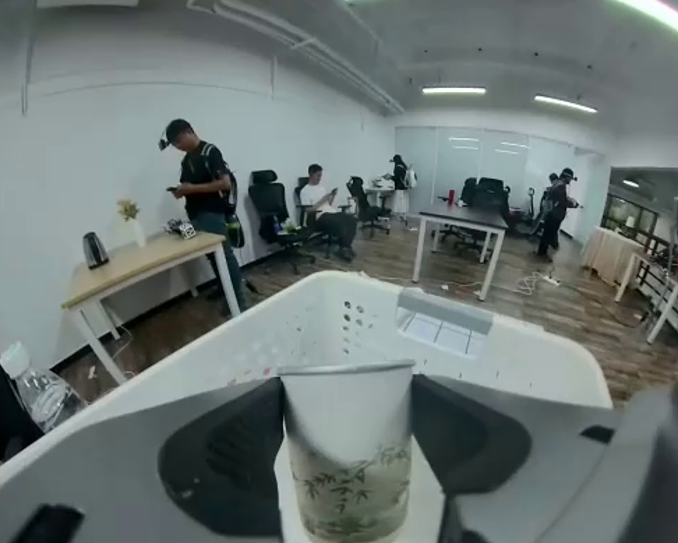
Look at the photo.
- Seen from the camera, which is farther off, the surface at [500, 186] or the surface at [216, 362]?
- the surface at [500, 186]
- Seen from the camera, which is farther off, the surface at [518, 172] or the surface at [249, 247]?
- the surface at [518, 172]
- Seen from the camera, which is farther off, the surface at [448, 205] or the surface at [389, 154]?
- the surface at [389, 154]
